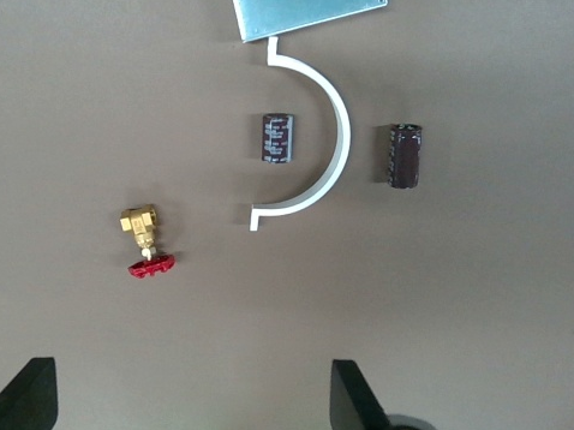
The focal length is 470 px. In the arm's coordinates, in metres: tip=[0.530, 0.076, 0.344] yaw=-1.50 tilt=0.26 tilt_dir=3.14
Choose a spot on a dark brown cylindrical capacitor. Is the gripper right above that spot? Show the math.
Dark brown cylindrical capacitor: at (404, 135)
Going straight down, the gripper lands at: (218, 155)
Offset right in the picture: about 0.184 m
Offset up in the picture: about 0.026 m
Picture right, in the arm's axes = (cos(yaw), sin(yaw)) = (cos(-1.50), sin(-1.50)) = (0.071, -0.997)
Picture up, in the arm's axes = (-sin(yaw), cos(yaw)) = (0.997, 0.071)
Move = offset right * picture right + offset up * picture up = 0.184 * (0.071, -0.997) + 0.026 * (0.997, 0.071) = (0.039, -0.182) m
Goal = tip + move = (0.530, 0.076) + (0.039, -0.182) = (0.569, -0.106) m
Distance to move = sqrt(0.039^2 + (-0.182)^2) = 0.186 m
Lined up (within 0.02 m)? 0.186 >= 0.02, so no
